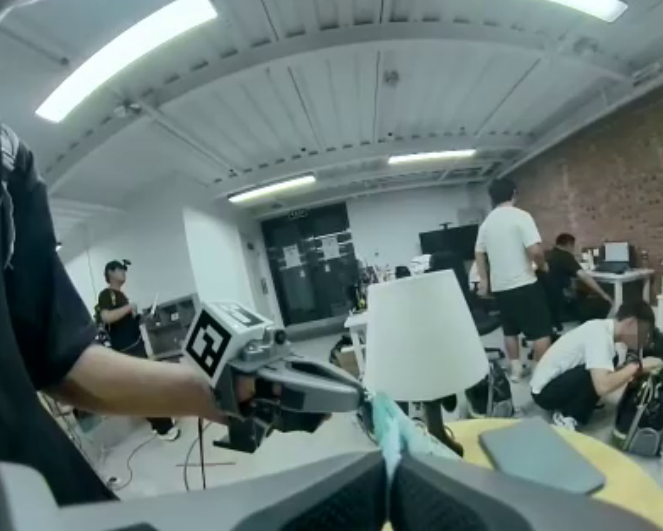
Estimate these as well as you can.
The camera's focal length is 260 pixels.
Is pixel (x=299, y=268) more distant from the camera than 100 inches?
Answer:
Yes.
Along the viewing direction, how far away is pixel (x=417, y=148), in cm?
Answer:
360.4 centimetres.
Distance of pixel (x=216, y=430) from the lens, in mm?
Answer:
2089 millimetres.
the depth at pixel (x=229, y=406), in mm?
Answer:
227 millimetres.
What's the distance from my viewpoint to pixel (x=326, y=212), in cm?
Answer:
518.9 centimetres.
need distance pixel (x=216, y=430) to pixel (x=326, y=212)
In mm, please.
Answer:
4140 millimetres.
